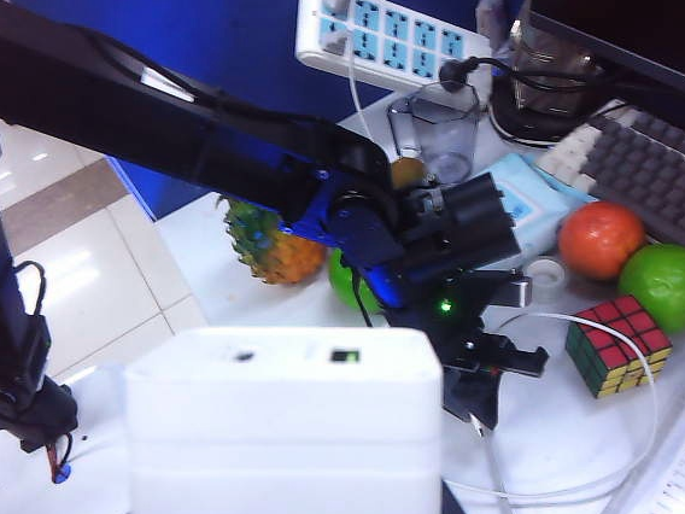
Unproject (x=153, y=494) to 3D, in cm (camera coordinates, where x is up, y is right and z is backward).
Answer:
(-3.5, -2.8, -8.2)

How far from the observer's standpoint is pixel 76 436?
1.819 ft

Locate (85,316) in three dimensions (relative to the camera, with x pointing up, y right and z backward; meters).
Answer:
(-0.181, -0.777, -1.675)

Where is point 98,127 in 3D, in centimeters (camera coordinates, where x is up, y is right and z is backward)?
(6.5, -12.2, -28.0)

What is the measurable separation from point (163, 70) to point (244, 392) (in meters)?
0.26

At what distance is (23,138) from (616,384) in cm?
258.2

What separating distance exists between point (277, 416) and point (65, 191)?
226.5cm

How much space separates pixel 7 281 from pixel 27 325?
65mm

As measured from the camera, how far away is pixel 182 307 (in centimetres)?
161.7

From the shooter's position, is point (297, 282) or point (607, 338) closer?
point (607, 338)

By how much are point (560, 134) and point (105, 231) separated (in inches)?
64.65

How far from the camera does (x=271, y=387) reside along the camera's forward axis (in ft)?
0.26

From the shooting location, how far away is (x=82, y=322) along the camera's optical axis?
166.2 centimetres

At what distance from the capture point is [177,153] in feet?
0.96

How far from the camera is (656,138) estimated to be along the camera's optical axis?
23.20 inches

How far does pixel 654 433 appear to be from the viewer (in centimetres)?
44.7

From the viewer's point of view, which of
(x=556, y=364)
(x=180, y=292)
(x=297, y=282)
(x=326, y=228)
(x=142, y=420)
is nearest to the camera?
(x=142, y=420)

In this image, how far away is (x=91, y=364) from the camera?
155.4cm

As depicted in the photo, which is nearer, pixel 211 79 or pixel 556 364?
pixel 556 364

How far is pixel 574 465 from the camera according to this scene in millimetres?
449

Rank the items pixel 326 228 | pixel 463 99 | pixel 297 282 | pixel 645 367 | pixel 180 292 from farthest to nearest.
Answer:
pixel 180 292, pixel 463 99, pixel 297 282, pixel 645 367, pixel 326 228

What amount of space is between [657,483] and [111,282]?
164.2 cm

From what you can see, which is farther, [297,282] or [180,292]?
[180,292]
